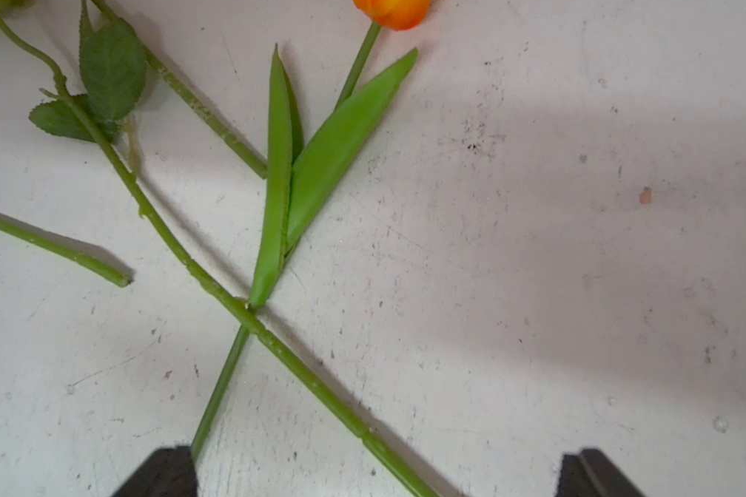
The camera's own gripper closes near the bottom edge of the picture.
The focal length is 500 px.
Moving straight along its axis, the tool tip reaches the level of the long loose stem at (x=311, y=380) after 0.092 m.
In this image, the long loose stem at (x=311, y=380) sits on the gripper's left.
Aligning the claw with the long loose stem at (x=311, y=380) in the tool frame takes 0.032 m to the left and 0.070 m down.
